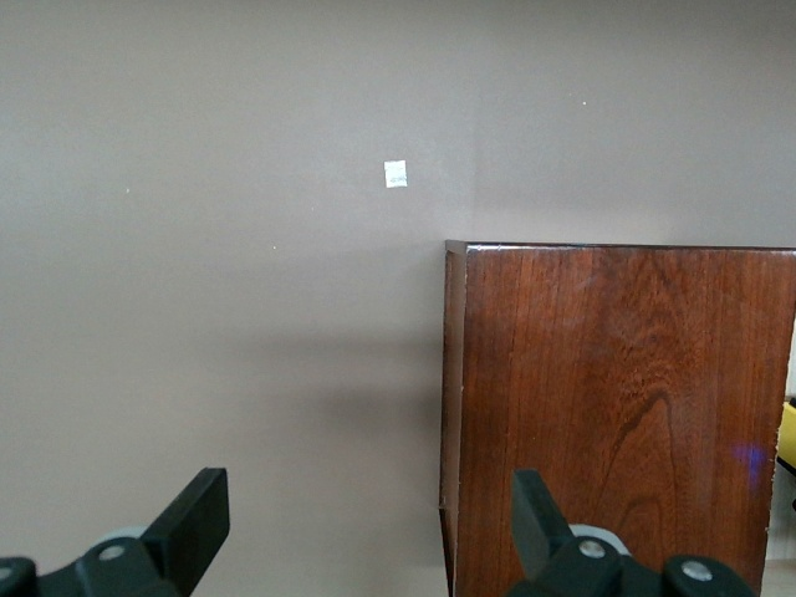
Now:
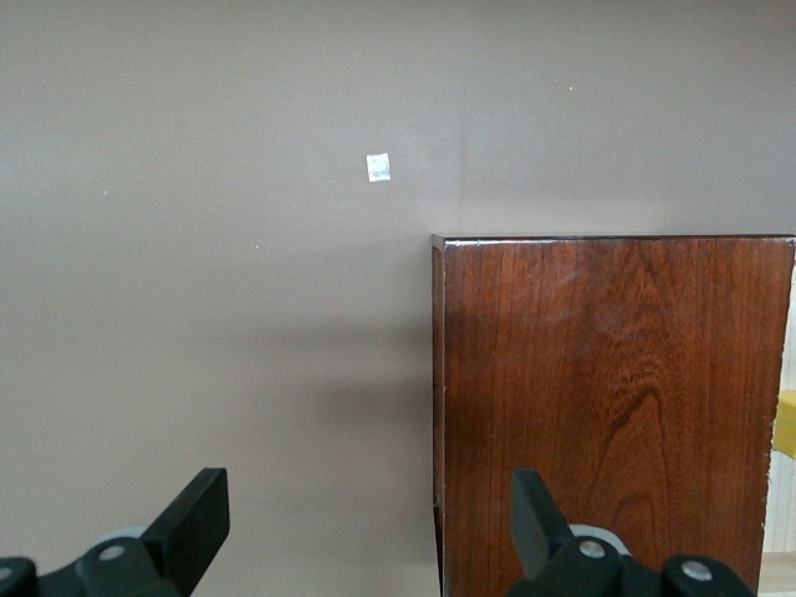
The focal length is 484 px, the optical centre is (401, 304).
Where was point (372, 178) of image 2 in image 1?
[389, 184]
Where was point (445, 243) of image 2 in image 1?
[467, 247]
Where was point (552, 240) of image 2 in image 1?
[570, 247]
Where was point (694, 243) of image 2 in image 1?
[706, 253]
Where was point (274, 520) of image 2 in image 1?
[281, 518]
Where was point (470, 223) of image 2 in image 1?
[483, 230]
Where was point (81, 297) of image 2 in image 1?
[99, 292]
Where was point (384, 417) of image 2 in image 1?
[394, 418]
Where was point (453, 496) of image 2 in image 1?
[467, 494]
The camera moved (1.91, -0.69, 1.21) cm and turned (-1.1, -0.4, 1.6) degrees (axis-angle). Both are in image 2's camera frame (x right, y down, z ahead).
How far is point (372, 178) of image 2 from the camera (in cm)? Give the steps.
In image 1: (389, 184)
Lens distortion: small
With the camera's turn undone = (389, 184) rotated by (1.1, 0.4, -1.6) degrees = (389, 174)
Disparity in x = 389 - 372 = 17 px
Pixels from centre = 389 - 401 = -12 px
Depth = (focal length × move right - pixels from centre × move ahead) / disparity = (484 × 1.91 - (-12) × 1.21) / 17 = (924.44 - (-14.52)) / 17 = 938.96 / 17 = 55.2 cm
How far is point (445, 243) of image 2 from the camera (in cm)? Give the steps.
In image 1: (467, 247)
Lens distortion: small
With the camera's turn undone = (467, 247) rotated by (1.1, 0.4, -1.6) degrees = (469, 236)
Disparity in x = 469 - 445 = 24 px
Pixels from centre = 469 - 401 = 68 px
Depth = (focal length × move right - pixels from centre × move ahead) / disparity = (484 × 1.91 - 68 × 1.21) / 24 = (924.44 - 82.28) / 24 = 842.16 / 24 = 35.1 cm
